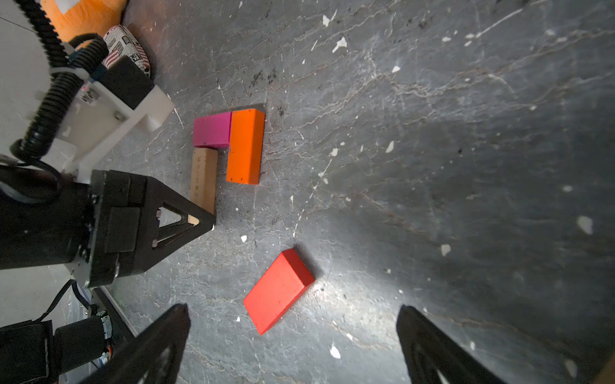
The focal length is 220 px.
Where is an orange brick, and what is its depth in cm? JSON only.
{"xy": [242, 165], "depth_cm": 18.7}
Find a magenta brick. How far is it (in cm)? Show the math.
Pixel: (212, 127)
Endpoints: (211, 147), (212, 115)
Apparent span = √((212 − 211)² + (147 − 115)²) = 32 px
Actual span ≈ 3.0 cm
Depth = focal length × actual span ÷ apparent span = 220 × 3.0 ÷ 32 = 20.6 cm
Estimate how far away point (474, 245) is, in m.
0.109
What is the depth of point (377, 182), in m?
0.137
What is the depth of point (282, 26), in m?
0.185
